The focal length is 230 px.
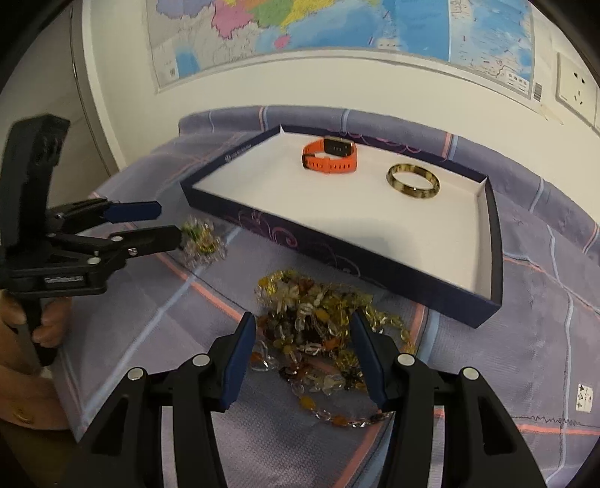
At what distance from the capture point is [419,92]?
0.783 feet

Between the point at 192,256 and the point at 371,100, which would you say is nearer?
the point at 192,256

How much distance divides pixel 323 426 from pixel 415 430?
2.78 inches

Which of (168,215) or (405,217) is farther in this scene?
(168,215)

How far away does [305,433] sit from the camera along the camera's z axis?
0.095 m

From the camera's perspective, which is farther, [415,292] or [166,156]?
[166,156]

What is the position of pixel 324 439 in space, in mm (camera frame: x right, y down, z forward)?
(12, 92, 92)

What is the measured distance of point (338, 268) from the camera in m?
0.162

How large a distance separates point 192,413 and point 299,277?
115 mm

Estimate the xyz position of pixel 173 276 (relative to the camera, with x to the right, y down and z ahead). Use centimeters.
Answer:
(-10.8, 1.3, 17.2)

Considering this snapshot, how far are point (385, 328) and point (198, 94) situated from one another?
2.124ft

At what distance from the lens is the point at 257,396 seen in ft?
0.362

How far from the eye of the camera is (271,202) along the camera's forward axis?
0.221 meters

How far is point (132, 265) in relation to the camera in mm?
183

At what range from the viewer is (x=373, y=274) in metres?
0.144

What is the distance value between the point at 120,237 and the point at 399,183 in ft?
0.806

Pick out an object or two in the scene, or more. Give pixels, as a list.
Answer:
- small white label (584, 395)

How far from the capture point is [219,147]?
340mm
